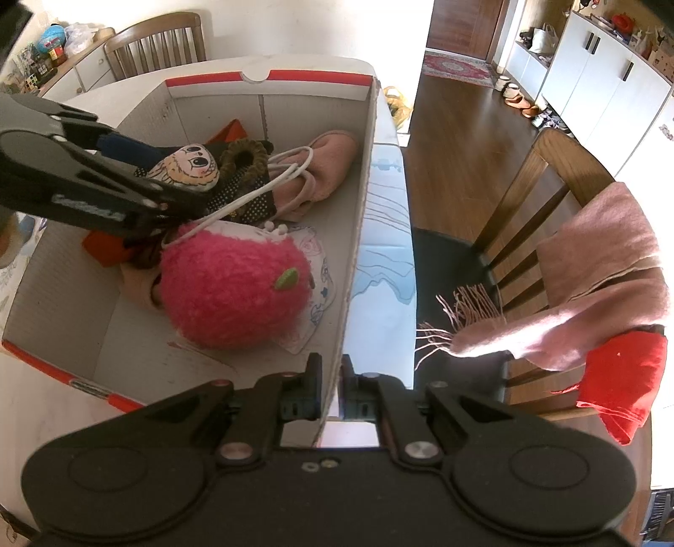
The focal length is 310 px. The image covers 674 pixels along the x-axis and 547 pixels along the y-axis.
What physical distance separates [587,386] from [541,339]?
0.155 metres

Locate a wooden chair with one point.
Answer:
(527,202)

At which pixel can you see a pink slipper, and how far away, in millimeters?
(329,160), 248 millimeters

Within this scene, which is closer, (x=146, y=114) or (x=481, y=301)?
(x=146, y=114)

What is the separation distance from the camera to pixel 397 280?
0.259 meters

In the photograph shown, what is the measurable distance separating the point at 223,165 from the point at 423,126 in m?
1.654

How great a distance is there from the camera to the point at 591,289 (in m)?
0.321

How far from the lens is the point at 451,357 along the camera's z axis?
54.9 cm

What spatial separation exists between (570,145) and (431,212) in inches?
34.54

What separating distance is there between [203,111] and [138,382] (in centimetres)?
26.3

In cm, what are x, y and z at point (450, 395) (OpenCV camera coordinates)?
(3.2, 2.9, 7.8)

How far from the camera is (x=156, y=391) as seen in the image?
0.203 metres

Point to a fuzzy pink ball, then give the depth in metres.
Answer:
[236,290], 0.155 metres

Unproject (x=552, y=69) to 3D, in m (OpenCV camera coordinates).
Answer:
(1.556, -1.561, 1.393)

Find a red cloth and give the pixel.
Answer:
[624,379]

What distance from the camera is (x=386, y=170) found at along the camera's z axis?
32.3 cm

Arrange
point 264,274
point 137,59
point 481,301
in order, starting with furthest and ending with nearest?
point 137,59 → point 481,301 → point 264,274

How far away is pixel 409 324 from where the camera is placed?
0.243 metres

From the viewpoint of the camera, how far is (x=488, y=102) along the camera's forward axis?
176.1 cm

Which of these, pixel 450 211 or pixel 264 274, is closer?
pixel 264 274

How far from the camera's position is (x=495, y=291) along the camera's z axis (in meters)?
0.600

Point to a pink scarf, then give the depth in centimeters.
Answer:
(603, 261), 31.1 centimeters
